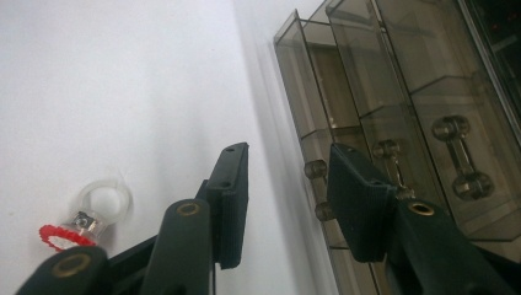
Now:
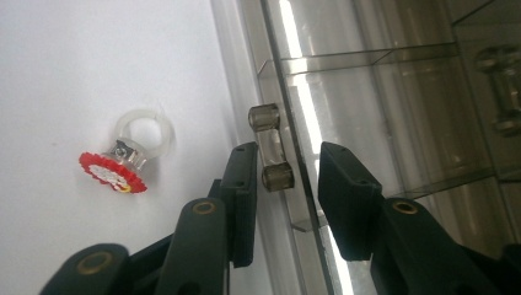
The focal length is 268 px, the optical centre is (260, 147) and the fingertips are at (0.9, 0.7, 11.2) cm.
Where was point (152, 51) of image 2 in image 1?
[117, 126]
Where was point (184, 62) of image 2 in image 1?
[146, 136]
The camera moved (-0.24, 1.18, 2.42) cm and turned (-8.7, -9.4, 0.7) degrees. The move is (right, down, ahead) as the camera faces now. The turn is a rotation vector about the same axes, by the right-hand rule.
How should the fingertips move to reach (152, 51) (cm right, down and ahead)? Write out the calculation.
Match in image 1: (117, 126)
Lens distortion: small
With the camera's turn undone = (117, 126) rotated by (8.7, 9.4, -0.7) degrees = (167, 89)
Parallax in y = 89 - 51 = 38 px
Pixels from centre = 89 - 147 = -58 px
Depth = (focal length * move down - pixels from centre * move ahead) / parallax = (268 * 1.18 - (-58) * 2.42) / 38 = (316.24 - (-140.36)) / 38 = 456.6 / 38 = 12.0 cm
Right of the camera = (x - centre x) * depth / focal length = (152 - 260) * 12.0 / 268 = -4.8 cm
Down from the camera = (y - centre y) * depth / focal length = (51 - 147) * 12.0 / 268 = -4.3 cm
From the fingertips = (right, down, depth) - fingertips = (-4.8, -4.3, 12.0) - (0.9, 0.7, 11.2) = (-5.7, -5.0, 0.8) cm
Would closing now pinch that exact spot? no
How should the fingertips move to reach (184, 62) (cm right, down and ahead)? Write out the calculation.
Match in image 1: (146, 136)
Lens distortion: small
With the camera's turn undone = (146, 136) rotated by (8.7, 9.4, -0.7) degrees = (193, 97)
Parallax in y = 97 - 62 = 35 px
Pixels from centre = 97 - 147 = -50 px
Depth = (focal length * move down - pixels from centre * move ahead) / parallax = (268 * 1.18 - (-50) * 2.42) / 35 = (316.24 - (-121)) / 35 = 437.24 / 35 = 12.5 cm
Right of the camera = (x - centre x) * depth / focal length = (184 - 260) * 12.5 / 268 = -3.5 cm
Down from the camera = (y - centre y) * depth / focal length = (62 - 147) * 12.5 / 268 = -4.0 cm
From the fingertips = (right, down, depth) - fingertips = (-3.5, -4.0, 12.5) - (0.9, 0.7, 11.2) = (-4.4, -4.7, 1.3) cm
Would closing now pinch that exact spot? no
